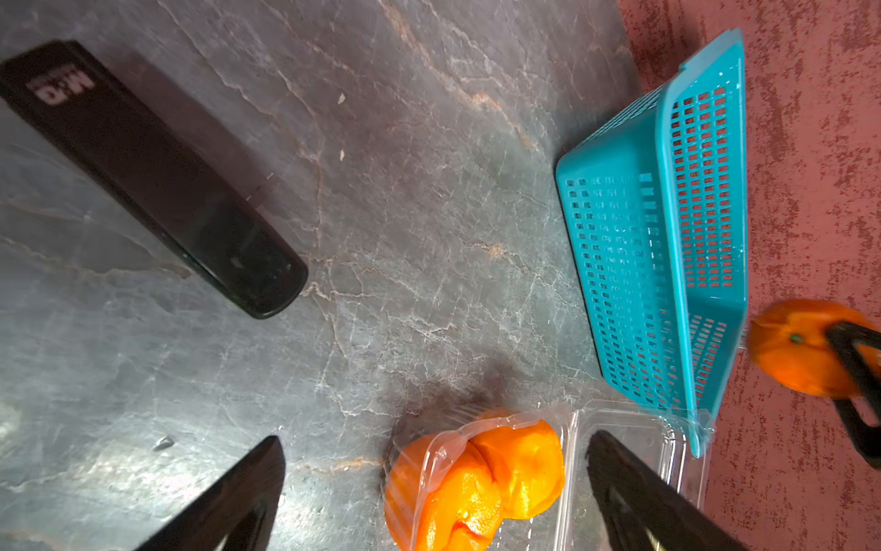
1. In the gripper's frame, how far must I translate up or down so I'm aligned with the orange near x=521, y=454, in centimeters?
Down by 11.2 centimeters
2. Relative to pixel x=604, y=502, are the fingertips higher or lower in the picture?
Higher
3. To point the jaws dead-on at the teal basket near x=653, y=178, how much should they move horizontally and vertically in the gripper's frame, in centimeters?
Right by 16.0 centimeters and up by 4.3 centimeters
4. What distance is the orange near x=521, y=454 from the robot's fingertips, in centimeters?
14.6 centimeters
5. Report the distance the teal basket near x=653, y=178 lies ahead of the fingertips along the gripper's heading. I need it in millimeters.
170 millimeters
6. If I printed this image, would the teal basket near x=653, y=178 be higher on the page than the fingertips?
Yes
